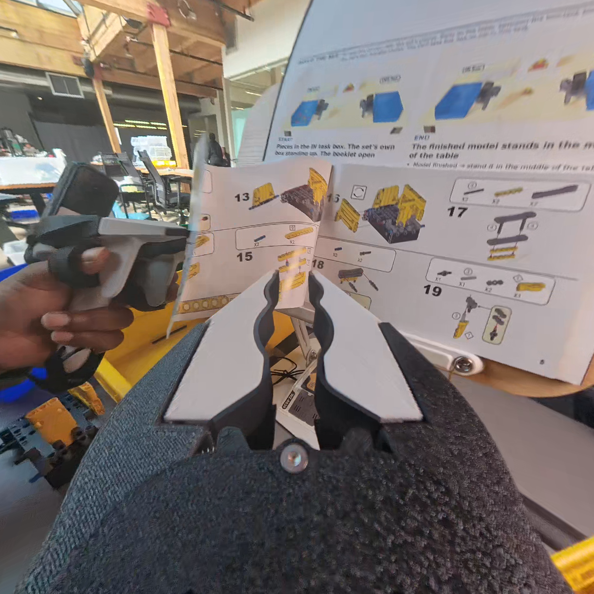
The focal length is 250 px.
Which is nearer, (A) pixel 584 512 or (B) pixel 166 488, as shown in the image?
(B) pixel 166 488

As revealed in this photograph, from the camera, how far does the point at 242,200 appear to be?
0.18 meters

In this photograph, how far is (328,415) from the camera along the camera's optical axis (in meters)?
0.07

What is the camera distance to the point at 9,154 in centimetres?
409.8

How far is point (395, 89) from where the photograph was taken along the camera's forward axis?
0.687 ft

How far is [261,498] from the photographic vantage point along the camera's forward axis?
0.151 ft

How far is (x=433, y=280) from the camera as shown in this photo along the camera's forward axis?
17.8cm

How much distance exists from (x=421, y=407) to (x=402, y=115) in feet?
0.76

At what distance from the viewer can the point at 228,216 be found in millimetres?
181

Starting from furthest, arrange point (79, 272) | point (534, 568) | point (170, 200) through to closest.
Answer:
point (170, 200) > point (79, 272) > point (534, 568)

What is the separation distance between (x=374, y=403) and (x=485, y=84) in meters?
0.23

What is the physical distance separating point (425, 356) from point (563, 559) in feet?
0.39

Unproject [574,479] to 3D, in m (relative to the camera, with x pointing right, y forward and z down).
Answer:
(0.284, 0.255, 0.186)

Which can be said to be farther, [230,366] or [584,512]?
[584,512]

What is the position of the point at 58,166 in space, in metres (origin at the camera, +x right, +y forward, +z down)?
(-2.011, 2.105, -1.101)

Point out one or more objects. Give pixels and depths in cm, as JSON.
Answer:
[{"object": "counter", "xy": [19, 514], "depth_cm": 22.9}, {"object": "large printed sheet", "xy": [433, 96], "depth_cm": 19.1}, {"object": "yellow box", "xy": [138, 350], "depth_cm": 41.8}, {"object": "facing spread", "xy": [449, 257], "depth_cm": 17.4}]

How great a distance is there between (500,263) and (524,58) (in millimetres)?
133

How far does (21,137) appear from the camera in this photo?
4.95m
